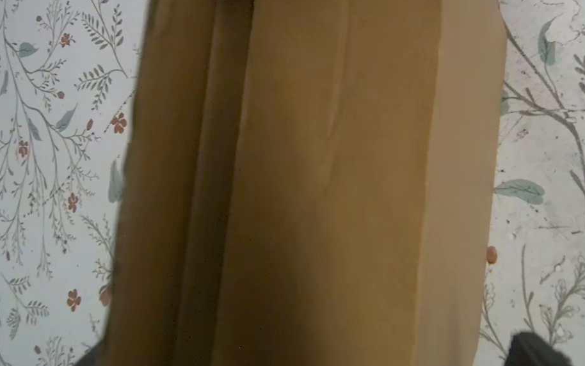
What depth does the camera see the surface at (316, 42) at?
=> Around 91 mm.
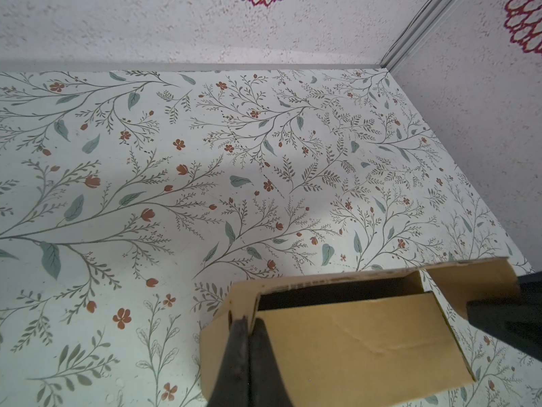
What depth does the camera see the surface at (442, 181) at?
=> Around 512 mm.
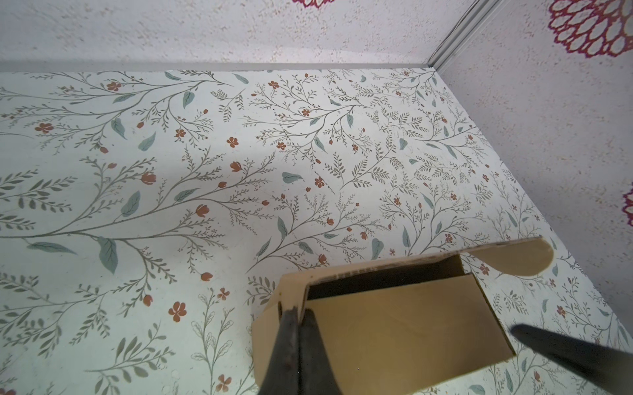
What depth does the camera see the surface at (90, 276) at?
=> Around 218 mm.
